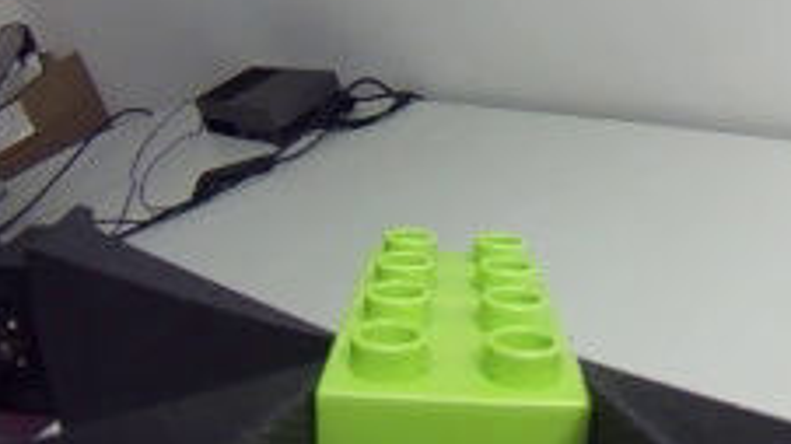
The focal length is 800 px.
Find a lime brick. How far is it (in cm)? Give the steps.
Location: (460, 403)
Opposite edges: (321, 377), (587, 388)
Apparent size = √((587 - 321)² + (388 - 377)²) = 266 px
True size ≈ 3.0 cm
Distance from the camera = focal length · true size / apparent size = 800 · 3.0 / 266 = 9.0 cm
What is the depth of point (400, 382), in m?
0.09
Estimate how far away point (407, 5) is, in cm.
95.2
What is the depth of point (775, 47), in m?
0.64
